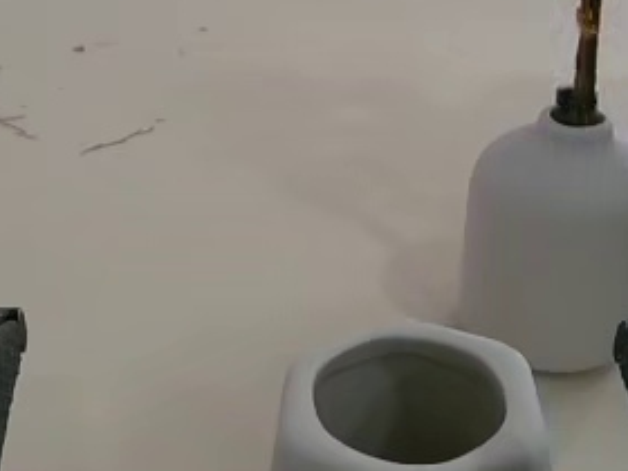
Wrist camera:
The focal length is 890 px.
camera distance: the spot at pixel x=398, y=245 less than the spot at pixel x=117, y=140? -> Yes
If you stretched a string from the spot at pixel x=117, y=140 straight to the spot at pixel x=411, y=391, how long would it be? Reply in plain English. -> Straight-line distance, the spot at pixel x=117, y=140 to the spot at pixel x=411, y=391: 38.8 cm.
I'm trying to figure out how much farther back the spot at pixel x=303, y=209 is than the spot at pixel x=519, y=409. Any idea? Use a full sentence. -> The additional distance from the camera to the spot at pixel x=303, y=209, beyond the spot at pixel x=519, y=409, is 30.0 cm.
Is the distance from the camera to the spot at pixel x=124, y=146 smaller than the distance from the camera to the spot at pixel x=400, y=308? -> No
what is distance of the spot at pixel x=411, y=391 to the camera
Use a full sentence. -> From the lens, the spot at pixel x=411, y=391 is about 14.4 cm away.
